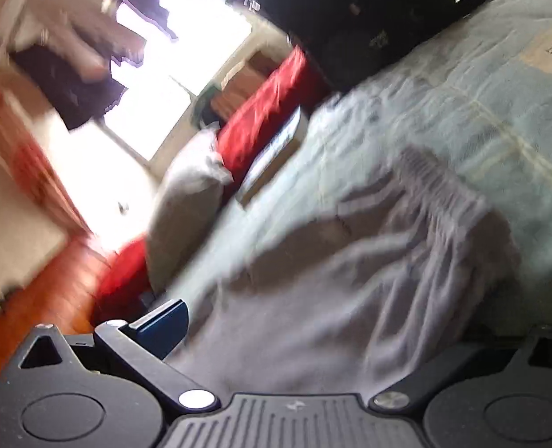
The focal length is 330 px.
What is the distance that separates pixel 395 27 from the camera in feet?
1.442

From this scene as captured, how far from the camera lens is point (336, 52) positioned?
53.4 cm

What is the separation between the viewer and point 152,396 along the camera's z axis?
5.6 cm

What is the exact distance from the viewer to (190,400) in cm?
5.7

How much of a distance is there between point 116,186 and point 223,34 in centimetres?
157.5

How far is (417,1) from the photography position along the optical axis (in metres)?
0.400

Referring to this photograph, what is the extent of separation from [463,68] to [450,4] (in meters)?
0.295

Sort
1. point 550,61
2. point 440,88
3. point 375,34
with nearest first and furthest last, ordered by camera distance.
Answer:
point 550,61 → point 440,88 → point 375,34

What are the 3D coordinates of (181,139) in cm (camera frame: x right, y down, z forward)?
(-79.4, -70.7, 264.2)

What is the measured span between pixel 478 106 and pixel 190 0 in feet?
8.938

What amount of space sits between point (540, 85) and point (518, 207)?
8.1cm

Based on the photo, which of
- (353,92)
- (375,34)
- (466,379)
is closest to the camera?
(466,379)

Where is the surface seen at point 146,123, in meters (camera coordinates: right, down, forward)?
(-1.127, -0.865, 2.618)

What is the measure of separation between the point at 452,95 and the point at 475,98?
3.6 centimetres

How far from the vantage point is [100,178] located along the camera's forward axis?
2619mm

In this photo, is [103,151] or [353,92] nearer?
[353,92]

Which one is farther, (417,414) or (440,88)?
(440,88)

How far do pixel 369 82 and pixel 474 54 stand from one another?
293mm

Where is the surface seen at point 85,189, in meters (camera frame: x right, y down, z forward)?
(-1.560, -0.286, 2.369)

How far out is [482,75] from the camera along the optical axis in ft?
0.606

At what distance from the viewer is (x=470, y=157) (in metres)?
0.155

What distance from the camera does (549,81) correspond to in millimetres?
117

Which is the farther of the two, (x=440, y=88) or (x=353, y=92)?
(x=353, y=92)
